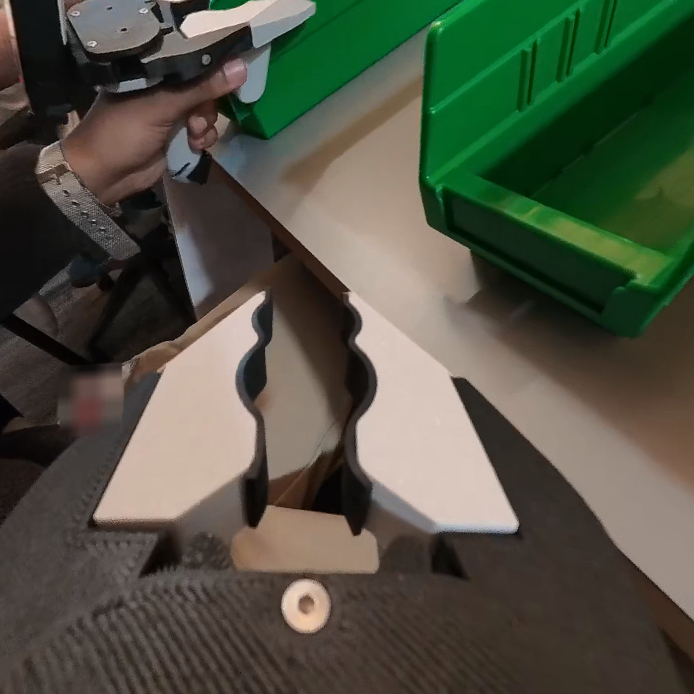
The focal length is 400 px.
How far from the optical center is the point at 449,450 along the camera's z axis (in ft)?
0.26

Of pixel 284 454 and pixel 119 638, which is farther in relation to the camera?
pixel 284 454

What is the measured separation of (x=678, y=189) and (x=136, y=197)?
3.913ft

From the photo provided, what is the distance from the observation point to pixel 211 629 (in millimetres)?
48

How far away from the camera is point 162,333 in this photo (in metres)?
1.29

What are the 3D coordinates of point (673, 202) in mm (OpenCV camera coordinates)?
(147, -67, 196)

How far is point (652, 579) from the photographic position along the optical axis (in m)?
0.13

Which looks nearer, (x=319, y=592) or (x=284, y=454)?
(x=319, y=592)

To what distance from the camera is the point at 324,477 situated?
312 mm

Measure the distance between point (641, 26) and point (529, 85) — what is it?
6.9cm

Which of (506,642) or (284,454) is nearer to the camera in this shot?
(506,642)

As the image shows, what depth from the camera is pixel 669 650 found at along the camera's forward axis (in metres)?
0.14

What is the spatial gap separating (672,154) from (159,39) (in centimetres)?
28.5

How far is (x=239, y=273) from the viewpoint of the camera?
0.83 m

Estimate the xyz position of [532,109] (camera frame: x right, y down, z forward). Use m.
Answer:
(0.080, -0.105, 0.180)

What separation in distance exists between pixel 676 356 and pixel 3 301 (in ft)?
1.29

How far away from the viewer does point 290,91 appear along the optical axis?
0.31m

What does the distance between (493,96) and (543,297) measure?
3.45 inches

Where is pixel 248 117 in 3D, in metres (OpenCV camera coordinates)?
(-0.083, -0.188, 0.312)

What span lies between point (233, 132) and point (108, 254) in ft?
0.54

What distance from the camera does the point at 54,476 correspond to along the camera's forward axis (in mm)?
66
